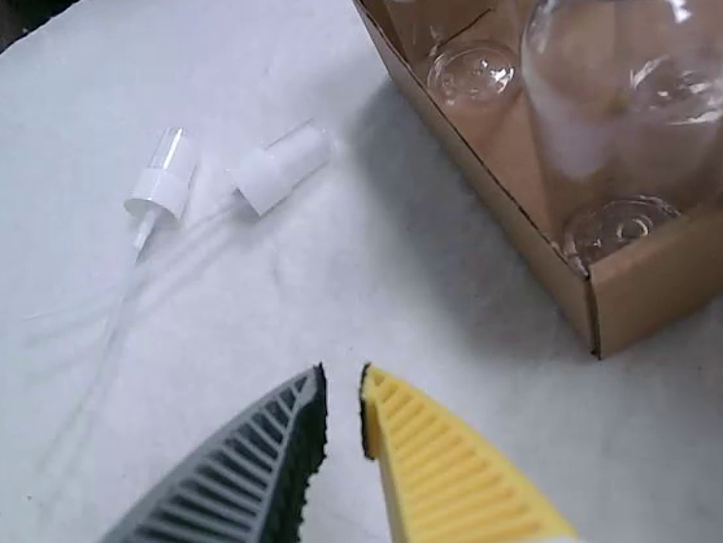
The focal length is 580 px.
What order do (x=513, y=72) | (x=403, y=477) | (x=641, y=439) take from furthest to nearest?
(x=513, y=72) → (x=641, y=439) → (x=403, y=477)

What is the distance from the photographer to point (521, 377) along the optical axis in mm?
180

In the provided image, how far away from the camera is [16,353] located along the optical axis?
276mm

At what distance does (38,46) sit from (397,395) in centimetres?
42.5

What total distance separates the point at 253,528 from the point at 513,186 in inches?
6.50

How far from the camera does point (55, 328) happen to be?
0.899 ft

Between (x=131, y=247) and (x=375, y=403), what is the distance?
199 mm

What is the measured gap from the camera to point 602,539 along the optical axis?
0.152 m

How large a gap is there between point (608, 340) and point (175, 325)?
6.61 inches

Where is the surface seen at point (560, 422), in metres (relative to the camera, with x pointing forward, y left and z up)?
(0.170, -0.058, -0.044)

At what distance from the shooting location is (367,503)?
0.181 metres

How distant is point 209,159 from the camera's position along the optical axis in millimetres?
288

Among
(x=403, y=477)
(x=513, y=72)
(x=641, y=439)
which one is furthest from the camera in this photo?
(x=513, y=72)

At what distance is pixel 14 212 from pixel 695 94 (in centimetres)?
34.0

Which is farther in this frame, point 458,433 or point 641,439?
point 641,439

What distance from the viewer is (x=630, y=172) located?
5.25 inches

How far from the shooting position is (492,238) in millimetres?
206

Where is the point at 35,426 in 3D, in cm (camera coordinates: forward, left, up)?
(25.0, 13.8, -6.6)

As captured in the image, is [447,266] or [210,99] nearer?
[447,266]

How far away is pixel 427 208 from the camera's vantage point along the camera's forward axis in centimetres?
22.3

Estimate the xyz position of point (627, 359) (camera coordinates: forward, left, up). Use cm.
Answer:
(17.0, -7.7, -2.5)

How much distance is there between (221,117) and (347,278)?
0.429 feet
